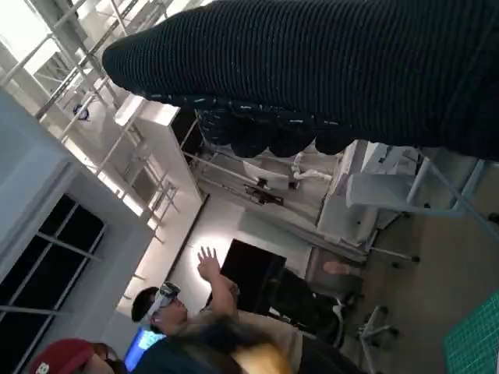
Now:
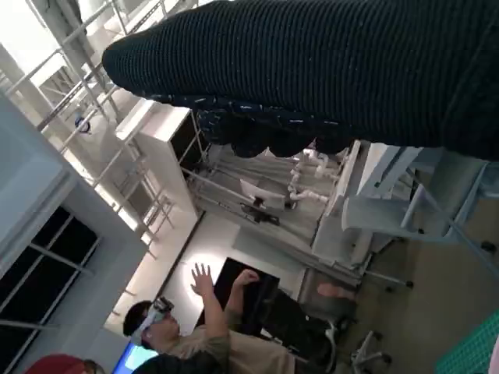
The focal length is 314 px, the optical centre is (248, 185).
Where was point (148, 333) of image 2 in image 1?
[156, 318]
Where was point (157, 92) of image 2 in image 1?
on the gripper
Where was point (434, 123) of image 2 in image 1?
on the gripper
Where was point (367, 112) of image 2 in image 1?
on the gripper
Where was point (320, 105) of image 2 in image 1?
on the gripper
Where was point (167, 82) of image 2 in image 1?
on the gripper
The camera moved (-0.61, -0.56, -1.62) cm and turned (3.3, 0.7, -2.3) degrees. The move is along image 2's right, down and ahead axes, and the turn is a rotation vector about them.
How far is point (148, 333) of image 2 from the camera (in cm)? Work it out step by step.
Same point in image 1: (156, 318)
Lens distortion: small
Without the rotation = (156, 318) rotated by (-3.3, -0.7, 2.3) degrees = (144, 336)
Disparity in x = 144 - 148 = -4 px, too small to triangulate
Estimated depth ≈ 128.0 cm
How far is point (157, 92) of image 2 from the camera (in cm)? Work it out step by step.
Same point in image 1: it moves with the camera, so can't triangulate
Estimated depth ≈ 8.8 cm
